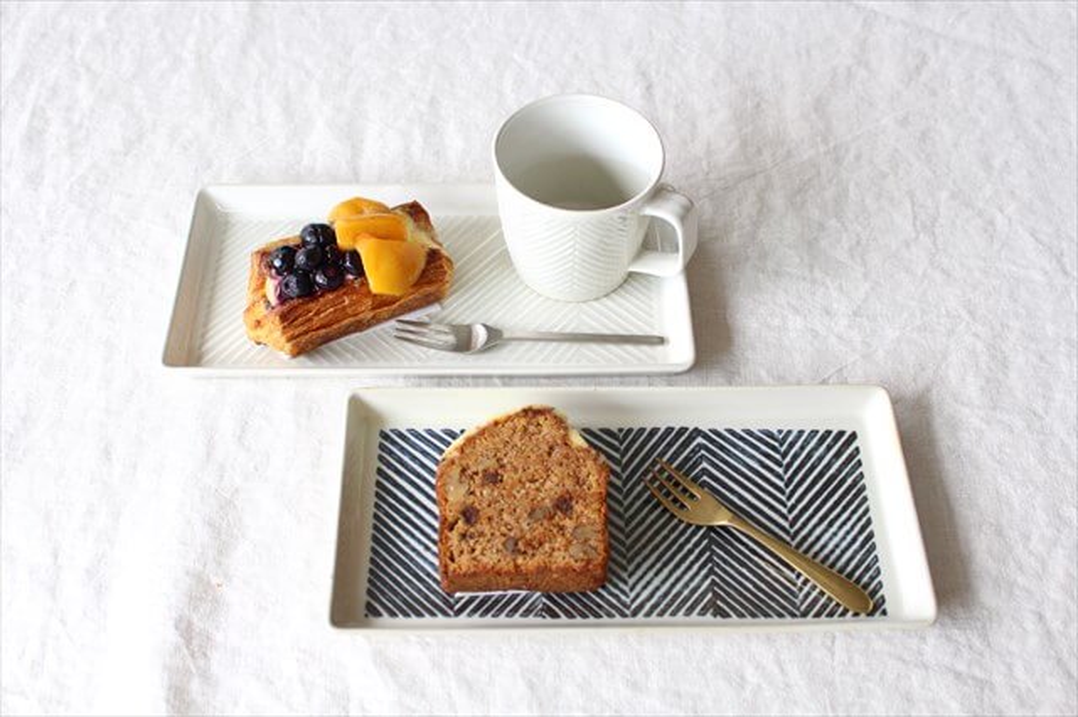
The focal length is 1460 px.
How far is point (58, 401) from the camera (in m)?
0.724
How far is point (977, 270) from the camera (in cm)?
76.9
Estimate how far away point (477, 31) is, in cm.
87.7
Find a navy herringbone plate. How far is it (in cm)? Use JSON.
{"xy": [645, 534], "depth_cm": 67.4}
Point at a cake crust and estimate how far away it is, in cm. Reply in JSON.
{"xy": [339, 302], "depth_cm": 70.8}
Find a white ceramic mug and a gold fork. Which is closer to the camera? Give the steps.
White ceramic mug: pixel (585, 196), depth ≈ 75.6 cm
Gold fork: pixel (720, 514), depth ≈ 67.2 cm
Depths: 67.2 < 75.6
Answer: gold fork
